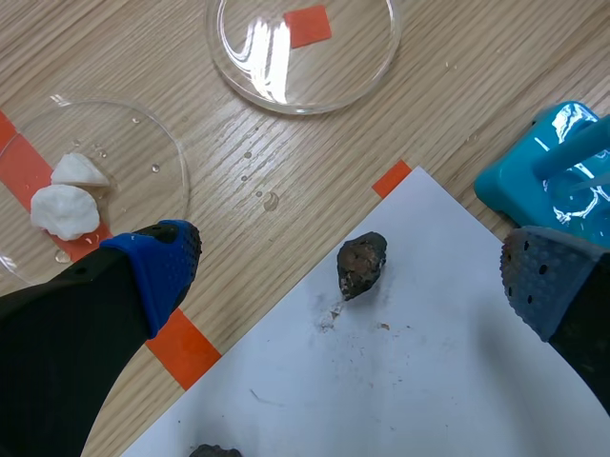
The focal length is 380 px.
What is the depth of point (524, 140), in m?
0.16
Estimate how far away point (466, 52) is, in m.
0.18
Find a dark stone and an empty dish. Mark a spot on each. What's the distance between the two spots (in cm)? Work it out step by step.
Dark stone: at (363, 265), depth ~ 14.0 cm
Empty dish: at (301, 47), depth ~ 17.9 cm
Gap across the image ~ 10.4 cm
Depth gap = 17.9 - 14.0 = 3.9 cm
Straight-line distance = sqrt(gap across the image**2 + depth gap**2) = sqrt(10.4**2 + 3.9**2) = 11.1 cm
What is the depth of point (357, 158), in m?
0.17
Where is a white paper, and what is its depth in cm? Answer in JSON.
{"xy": [428, 381], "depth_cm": 15.2}
